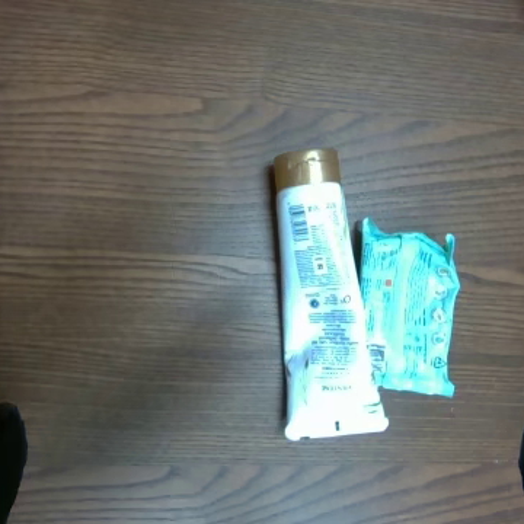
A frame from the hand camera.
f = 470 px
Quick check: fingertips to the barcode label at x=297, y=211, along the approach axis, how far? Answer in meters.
0.243
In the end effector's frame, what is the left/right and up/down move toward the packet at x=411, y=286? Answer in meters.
0.110 right and 0.100 down
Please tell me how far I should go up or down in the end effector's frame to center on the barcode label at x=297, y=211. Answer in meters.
0.041 down
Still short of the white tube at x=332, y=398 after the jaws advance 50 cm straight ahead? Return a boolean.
False
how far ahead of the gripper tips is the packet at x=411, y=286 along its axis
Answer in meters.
0.242
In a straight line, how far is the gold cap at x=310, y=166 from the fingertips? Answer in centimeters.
25.9
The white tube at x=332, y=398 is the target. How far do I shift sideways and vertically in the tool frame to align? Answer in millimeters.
49 right and 164 down
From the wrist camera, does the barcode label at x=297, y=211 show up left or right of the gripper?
right
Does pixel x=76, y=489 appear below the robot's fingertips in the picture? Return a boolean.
True
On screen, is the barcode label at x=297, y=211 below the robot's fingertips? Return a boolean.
False
